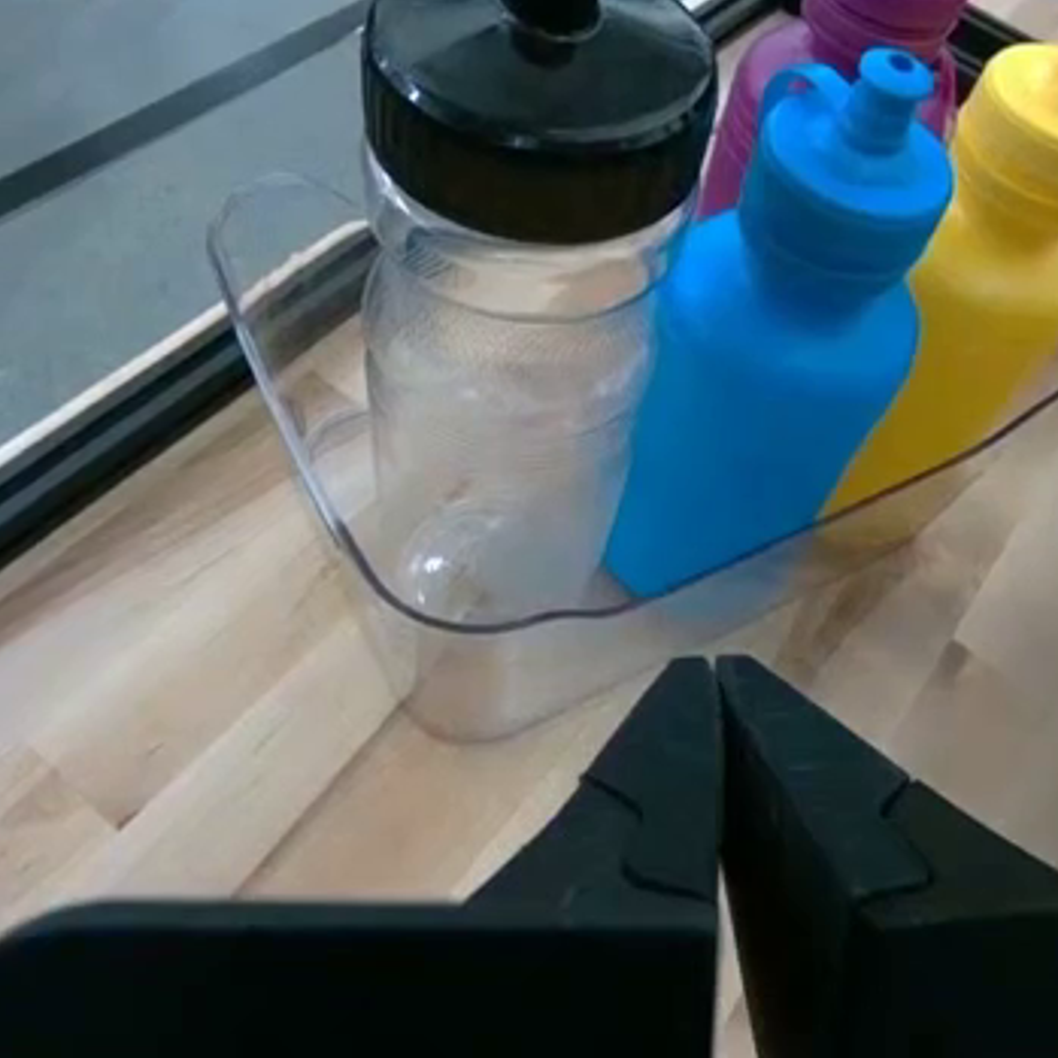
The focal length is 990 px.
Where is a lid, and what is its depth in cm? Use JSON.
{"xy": [535, 62], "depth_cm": 17.0}
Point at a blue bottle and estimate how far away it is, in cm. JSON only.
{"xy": [783, 319], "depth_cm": 24.5}
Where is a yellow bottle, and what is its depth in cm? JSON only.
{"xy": [1053, 128], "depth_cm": 24.6}
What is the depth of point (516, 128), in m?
0.17
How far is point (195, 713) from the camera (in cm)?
30.8
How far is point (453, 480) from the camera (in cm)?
24.4
